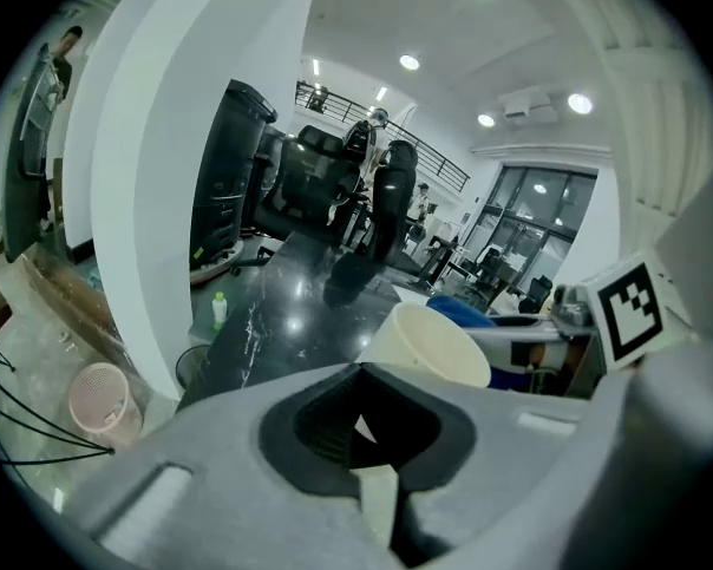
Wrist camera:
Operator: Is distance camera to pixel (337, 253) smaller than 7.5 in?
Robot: no
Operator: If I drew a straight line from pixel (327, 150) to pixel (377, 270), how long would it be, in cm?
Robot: 120.3 cm or so.
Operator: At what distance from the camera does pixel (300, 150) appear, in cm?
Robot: 105.2 cm from the camera.
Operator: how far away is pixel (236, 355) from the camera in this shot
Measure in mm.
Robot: That's 130 mm.
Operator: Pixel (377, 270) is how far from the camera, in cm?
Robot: It's roughly 48.7 cm from the lens.
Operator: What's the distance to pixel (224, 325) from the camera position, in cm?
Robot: The depth is 14.8 cm.
